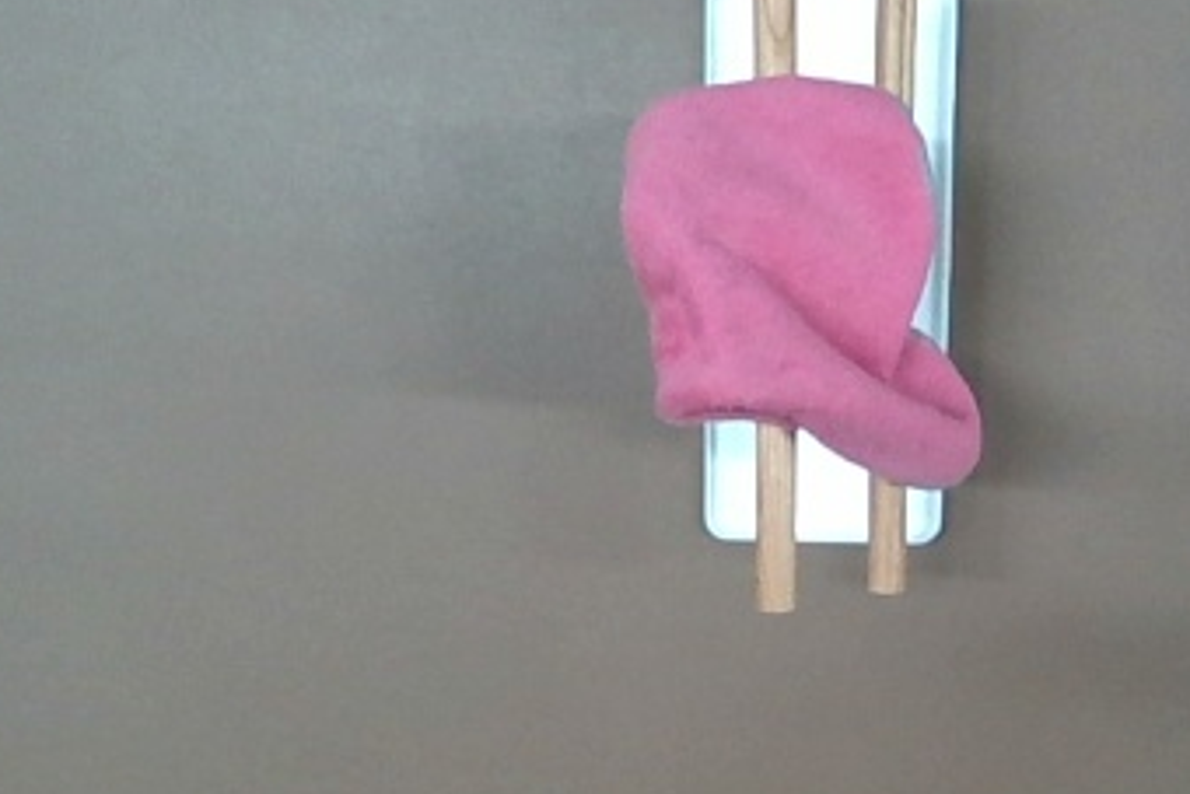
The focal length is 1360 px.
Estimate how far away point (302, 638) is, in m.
0.64
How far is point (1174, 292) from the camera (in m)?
0.59
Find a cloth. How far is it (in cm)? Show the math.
Position in the image: (775, 190)
Endpoints: (756, 81), (823, 442)
Size in pixels = √((823 - 756)² + (442 - 81)²) = 367 px
Physical size ≈ 12.2 cm
Depth = focal length · physical size / size in pixels = 1360 · 12.2 / 367 = 45.2 cm
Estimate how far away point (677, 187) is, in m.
0.43
